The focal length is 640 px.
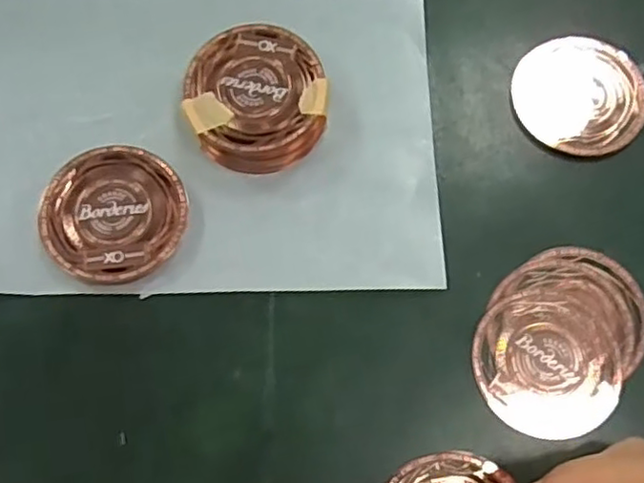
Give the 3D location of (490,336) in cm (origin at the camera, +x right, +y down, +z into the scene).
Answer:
(7.0, 4.0, 26.7)

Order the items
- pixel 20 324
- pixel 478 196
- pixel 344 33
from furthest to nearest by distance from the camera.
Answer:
1. pixel 344 33
2. pixel 478 196
3. pixel 20 324

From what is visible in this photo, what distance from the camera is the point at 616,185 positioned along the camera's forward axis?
0.296 metres

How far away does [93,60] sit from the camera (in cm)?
30.6

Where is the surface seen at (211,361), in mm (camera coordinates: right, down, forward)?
(-45, 49, 257)

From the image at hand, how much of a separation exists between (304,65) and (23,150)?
0.131 m

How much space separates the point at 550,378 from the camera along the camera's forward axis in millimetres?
261

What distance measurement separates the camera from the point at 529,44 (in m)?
0.323

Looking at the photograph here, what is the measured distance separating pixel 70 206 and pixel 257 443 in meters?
0.125

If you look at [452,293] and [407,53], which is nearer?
[452,293]

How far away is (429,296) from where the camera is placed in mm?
271

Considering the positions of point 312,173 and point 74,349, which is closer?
point 74,349

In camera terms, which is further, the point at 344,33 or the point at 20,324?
the point at 344,33

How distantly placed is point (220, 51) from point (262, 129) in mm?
42

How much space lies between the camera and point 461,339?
266 mm

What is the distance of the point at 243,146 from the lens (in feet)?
0.895

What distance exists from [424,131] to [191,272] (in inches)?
4.86

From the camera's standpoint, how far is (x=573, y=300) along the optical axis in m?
0.274

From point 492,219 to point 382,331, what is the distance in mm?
71

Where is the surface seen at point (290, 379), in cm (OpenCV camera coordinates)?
(-1.3, 5.6, 25.8)

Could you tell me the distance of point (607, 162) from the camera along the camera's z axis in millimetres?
299

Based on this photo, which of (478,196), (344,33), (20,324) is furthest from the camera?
(344,33)

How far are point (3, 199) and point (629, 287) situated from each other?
273 mm
